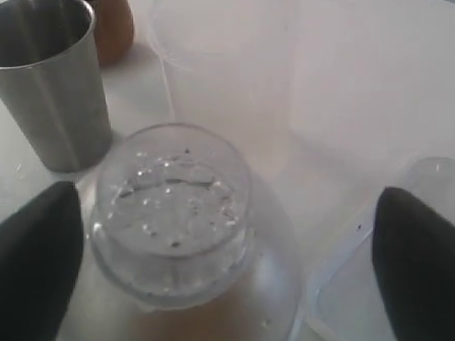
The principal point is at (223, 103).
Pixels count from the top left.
(1) Find x, y, z, in cm, such that the frosted cup is at the fingertip point plus (x, y, z) along the camera axes x right, y down, z forward.
Solution: [-0.9, -5.1, 18.2]
